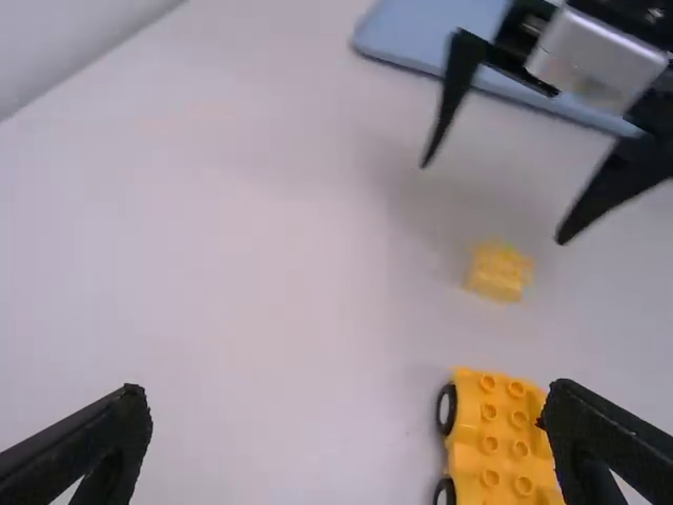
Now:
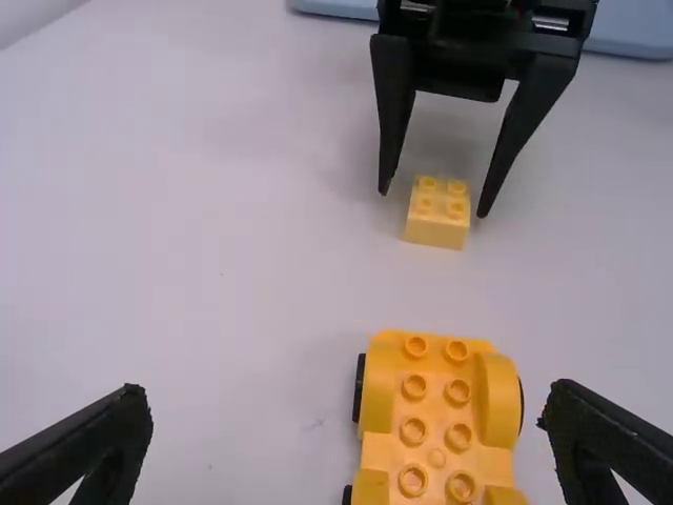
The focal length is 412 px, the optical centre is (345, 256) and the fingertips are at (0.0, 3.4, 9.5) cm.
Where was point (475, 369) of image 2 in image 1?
[529, 404]
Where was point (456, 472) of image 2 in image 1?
[518, 475]
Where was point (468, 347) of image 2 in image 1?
[524, 387]
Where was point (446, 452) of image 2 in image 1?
[511, 461]
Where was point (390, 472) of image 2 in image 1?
[475, 473]
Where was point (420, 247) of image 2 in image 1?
[481, 301]
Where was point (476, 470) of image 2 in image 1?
[532, 475]
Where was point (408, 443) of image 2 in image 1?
[485, 452]
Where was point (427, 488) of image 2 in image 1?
[499, 484]
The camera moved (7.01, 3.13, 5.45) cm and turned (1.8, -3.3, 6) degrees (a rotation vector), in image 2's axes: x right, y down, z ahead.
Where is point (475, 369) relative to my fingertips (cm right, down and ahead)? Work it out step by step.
In image 1: (529, 404)
Lens distortion: small
With the camera's turn undone = (529, 404) rotated by (-1.8, 3.3, -6) degrees = (576, 401)
Shift in x = 576 - 475 = 101 px
Pixels from centre = 576 - 345 = 231 px
Depth = (focal length × move right - pixels from centre × move ahead) / shift = (412 × 7.01 - 231 × 5.45) / 101 = (2888.12 - 1258.95) / 101 = 1629.17 / 101 = 16.1 cm
Right of the camera = (x - centre x) × depth / focal length = (475 - 345) × 16.1 / 412 = 5.1 cm
Down from the camera = (y - centre y) × depth / focal length = (369 - 256) × 16.1 / 412 = 4.4 cm
Offset = (right, down, depth) - fingertips = (5.1, 4.4, 16.1) - (0.0, 3.4, 9.5) = (5.1, 1.0, 6.6) cm
Between the fingers? no
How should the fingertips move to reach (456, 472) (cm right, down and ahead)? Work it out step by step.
In image 1: (518, 475)
Lens distortion: small
With the camera's turn undone = (518, 475) rotated by (-1.8, 3.3, -6) degrees = (574, 477)
Shift in x = 574 - 456 = 118 px
Pixels from centre = 574 - 345 = 229 px
Depth = (focal length × move right - pixels from centre × move ahead) / shift = (412 × 7.01 - 229 × 5.45) / 118 = (2888.12 - 1248.05) / 118 = 1640.07 / 118 = 13.9 cm
Right of the camera = (x - centre x) × depth / focal length = (456 - 345) × 13.9 / 412 = 3.7 cm
Down from the camera = (y - centre y) × depth / focal length = (472 - 256) × 13.9 / 412 = 7.3 cm
Offset = (right, down, depth) - fingertips = (3.7, 7.3, 13.9) - (0.0, 3.4, 9.5) = (3.7, 3.9, 4.4) cm
Between the fingers? no
